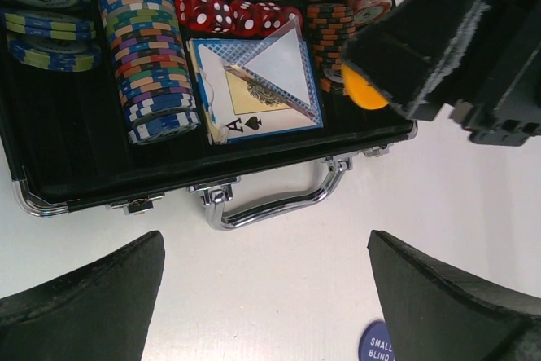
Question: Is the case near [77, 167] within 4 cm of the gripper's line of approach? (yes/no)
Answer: no

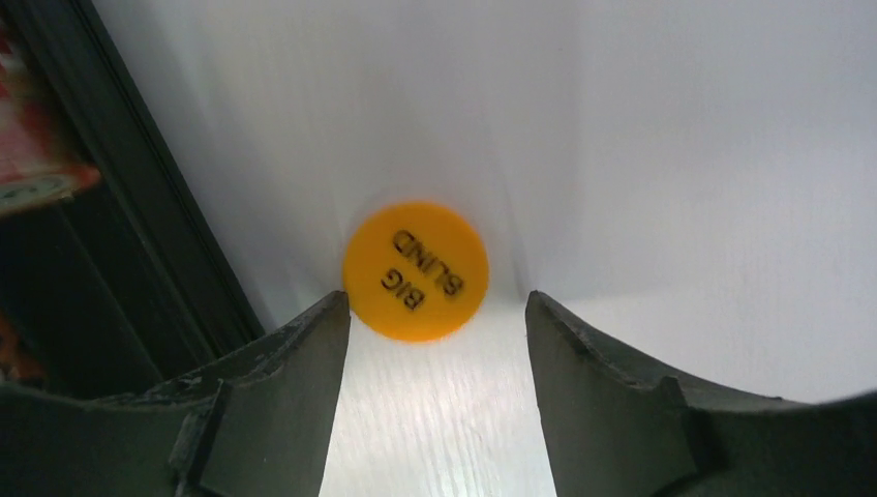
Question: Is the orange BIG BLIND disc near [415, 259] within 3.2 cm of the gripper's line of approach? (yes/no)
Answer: yes

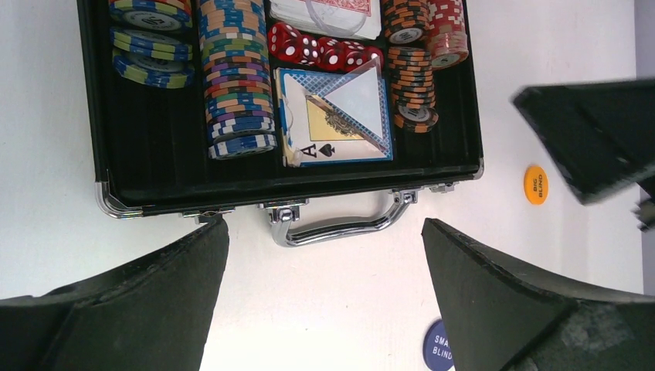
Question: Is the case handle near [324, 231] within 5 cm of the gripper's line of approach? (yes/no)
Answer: no

